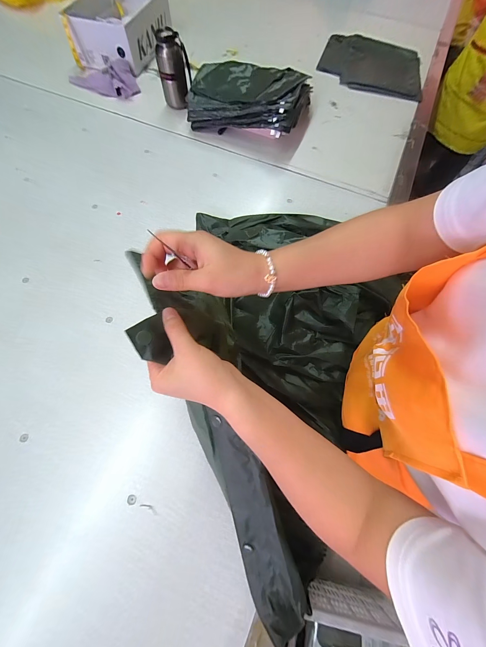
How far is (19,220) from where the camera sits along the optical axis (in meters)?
0.612

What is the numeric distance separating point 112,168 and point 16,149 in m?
0.300

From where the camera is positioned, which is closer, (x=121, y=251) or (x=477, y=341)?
(x=477, y=341)

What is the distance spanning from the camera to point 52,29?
99.2cm

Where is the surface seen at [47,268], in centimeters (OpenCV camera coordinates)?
(-44.4, -12.4, 56.4)

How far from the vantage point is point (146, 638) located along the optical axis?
0.350 meters

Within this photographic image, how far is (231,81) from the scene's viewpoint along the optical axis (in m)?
0.745

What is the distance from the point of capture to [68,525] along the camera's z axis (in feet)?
1.284

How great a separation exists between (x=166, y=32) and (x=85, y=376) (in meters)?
0.886

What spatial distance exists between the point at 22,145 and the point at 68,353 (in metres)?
0.687

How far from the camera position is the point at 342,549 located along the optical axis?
239mm

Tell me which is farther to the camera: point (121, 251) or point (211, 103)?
point (211, 103)

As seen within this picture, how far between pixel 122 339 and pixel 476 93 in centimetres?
188.7

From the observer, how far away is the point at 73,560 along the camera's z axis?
0.378 meters

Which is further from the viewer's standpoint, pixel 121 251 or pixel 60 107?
pixel 60 107

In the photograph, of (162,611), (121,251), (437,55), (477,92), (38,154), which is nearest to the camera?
(162,611)

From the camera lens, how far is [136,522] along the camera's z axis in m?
0.394

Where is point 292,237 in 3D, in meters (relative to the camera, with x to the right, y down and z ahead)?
(0.105, -0.183, 0.528)

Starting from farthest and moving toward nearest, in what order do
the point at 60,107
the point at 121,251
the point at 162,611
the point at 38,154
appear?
the point at 60,107, the point at 38,154, the point at 121,251, the point at 162,611

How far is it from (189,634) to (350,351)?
49.8 cm

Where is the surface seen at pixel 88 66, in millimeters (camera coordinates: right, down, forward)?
(-529, -880, 851)

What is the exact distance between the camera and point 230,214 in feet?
2.070

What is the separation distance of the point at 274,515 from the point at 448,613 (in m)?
0.182
